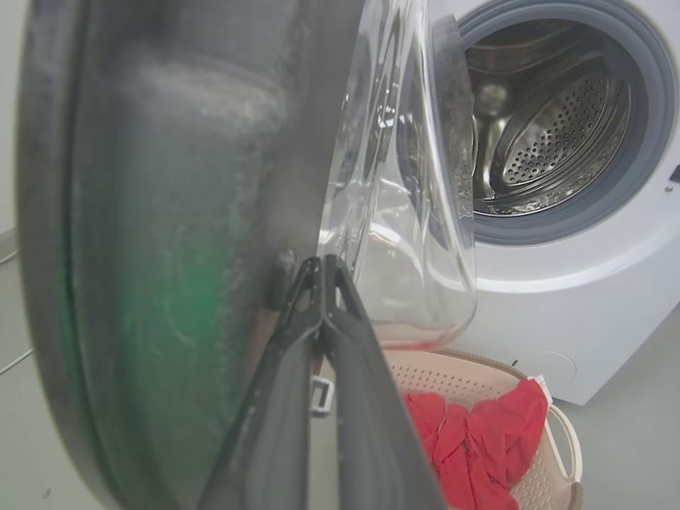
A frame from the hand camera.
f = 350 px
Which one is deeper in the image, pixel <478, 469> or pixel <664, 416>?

pixel <664, 416>

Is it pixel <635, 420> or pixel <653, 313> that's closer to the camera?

pixel <653, 313>

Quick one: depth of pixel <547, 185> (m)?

0.537

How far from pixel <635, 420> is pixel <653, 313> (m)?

0.315

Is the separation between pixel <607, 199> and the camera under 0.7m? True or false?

True.

